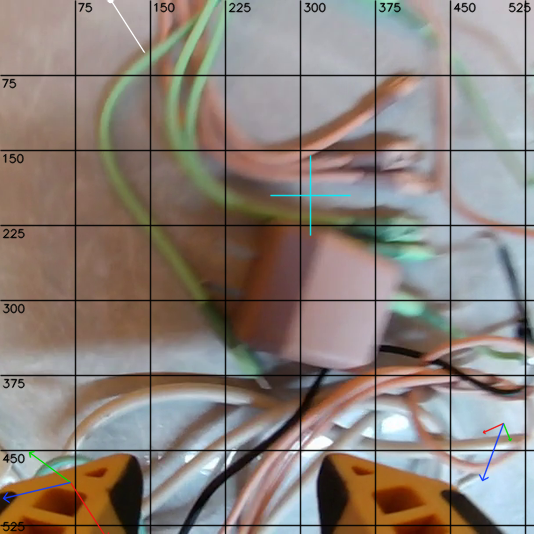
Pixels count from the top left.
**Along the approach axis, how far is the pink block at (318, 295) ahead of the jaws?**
3.9 cm.

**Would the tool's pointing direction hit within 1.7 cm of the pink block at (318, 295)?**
No.

